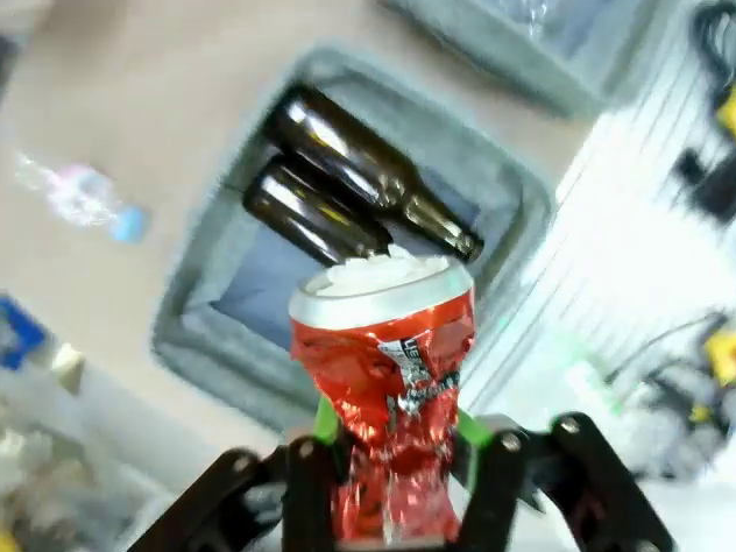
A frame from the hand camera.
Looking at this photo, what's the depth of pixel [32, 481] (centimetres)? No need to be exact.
122 cm
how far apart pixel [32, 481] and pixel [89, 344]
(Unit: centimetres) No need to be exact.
158 cm
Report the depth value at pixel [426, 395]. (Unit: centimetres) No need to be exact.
11 cm
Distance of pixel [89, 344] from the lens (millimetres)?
412 mm
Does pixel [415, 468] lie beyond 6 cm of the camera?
Yep
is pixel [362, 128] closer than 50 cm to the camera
Yep
